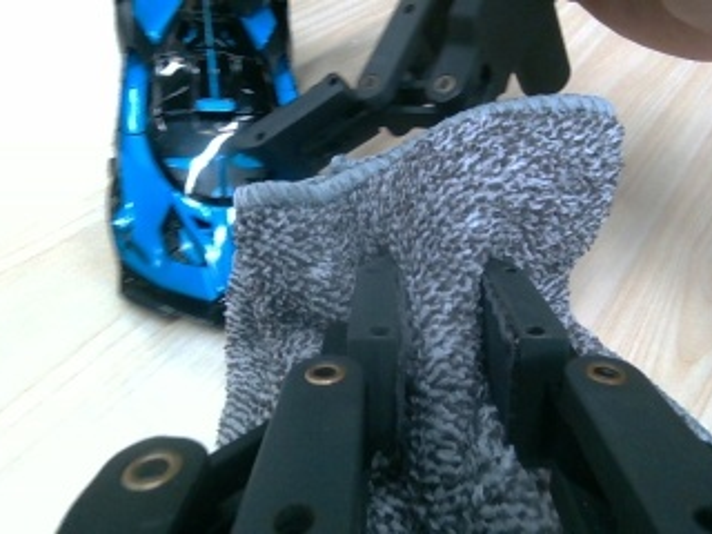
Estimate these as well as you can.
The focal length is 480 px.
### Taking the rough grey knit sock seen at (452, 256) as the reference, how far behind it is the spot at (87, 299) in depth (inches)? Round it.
3

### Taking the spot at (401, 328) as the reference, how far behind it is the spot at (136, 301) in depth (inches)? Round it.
3

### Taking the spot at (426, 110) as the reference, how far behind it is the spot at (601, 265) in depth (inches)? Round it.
3

